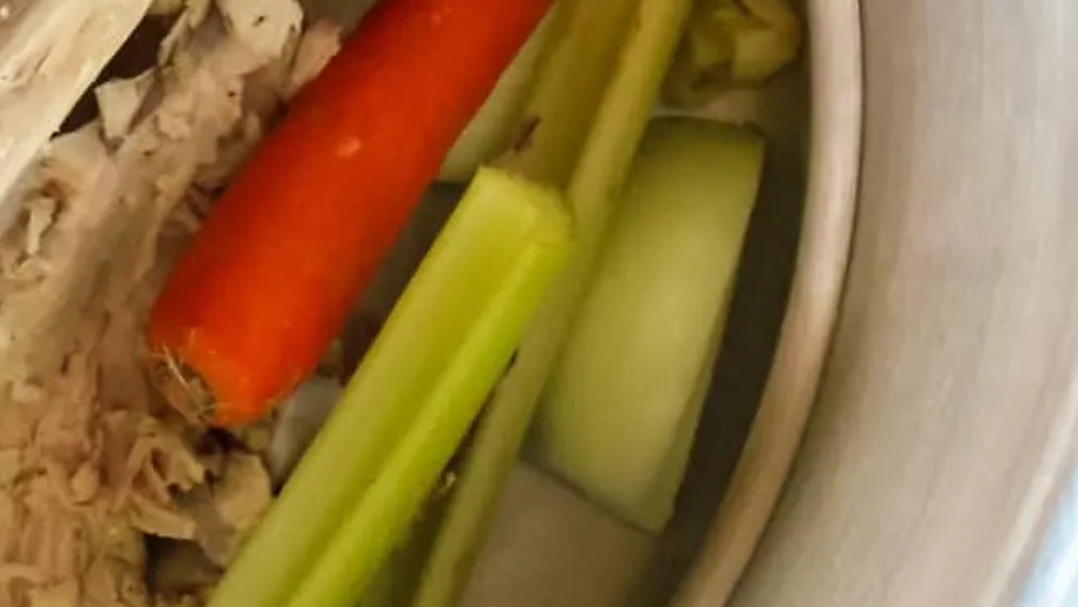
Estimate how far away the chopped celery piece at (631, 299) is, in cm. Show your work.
Edge pixels: (718, 123), (590, 502)
Actual size ~ 5.9 cm
Apparent size = sqrt((718 - 590)**2 + (502 - 123)**2) = 400 px
Focal length ~ 5040 px
Distance = focal length * actual size / apparent size = 5040 * 5.9 / 400 = 74.3 cm
